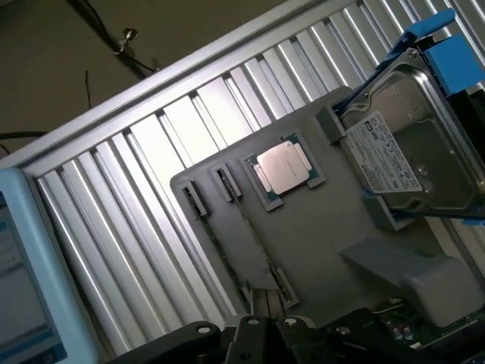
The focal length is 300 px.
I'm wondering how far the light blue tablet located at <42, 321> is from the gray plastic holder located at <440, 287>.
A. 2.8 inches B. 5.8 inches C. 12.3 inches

C

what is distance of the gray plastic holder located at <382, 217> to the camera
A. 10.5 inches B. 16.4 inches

A

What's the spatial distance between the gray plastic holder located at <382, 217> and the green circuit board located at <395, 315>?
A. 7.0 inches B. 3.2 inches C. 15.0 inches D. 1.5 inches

B

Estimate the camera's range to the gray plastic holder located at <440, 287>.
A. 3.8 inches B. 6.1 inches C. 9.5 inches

B

